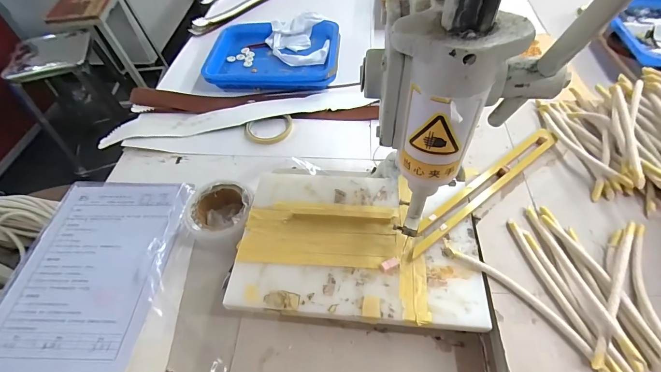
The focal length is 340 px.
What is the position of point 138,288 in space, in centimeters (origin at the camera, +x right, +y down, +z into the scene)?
(-26.3, 14.0, 46.0)

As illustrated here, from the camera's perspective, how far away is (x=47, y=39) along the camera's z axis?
4.242 feet

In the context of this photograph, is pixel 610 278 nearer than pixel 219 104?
Yes

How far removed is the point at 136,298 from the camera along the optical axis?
1.488 feet

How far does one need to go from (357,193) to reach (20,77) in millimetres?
1365

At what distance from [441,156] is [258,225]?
0.875ft

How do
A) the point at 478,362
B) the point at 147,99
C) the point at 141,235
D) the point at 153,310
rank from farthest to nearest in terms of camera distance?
1. the point at 147,99
2. the point at 141,235
3. the point at 153,310
4. the point at 478,362

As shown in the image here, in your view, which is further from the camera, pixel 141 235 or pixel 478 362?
pixel 141 235

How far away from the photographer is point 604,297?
35.6cm

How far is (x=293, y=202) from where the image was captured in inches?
18.37

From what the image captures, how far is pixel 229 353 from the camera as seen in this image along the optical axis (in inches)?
16.11

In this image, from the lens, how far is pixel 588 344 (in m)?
0.333

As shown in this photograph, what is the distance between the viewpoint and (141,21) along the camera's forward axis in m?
1.624

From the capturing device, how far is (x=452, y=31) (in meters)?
0.208

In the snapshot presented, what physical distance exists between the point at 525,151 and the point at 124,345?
1.996ft

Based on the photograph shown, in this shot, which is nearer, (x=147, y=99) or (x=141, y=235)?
(x=141, y=235)

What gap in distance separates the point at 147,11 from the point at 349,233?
179.6cm

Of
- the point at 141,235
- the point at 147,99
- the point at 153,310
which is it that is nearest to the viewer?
the point at 153,310

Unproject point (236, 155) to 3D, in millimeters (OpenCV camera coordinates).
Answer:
(-173, -56, 612)

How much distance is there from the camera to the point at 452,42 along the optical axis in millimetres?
204

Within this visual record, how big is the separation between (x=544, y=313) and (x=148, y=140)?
0.667m

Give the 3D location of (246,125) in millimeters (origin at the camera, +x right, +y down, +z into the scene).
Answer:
(-162, -116, 646)

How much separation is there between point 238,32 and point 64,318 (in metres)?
0.664
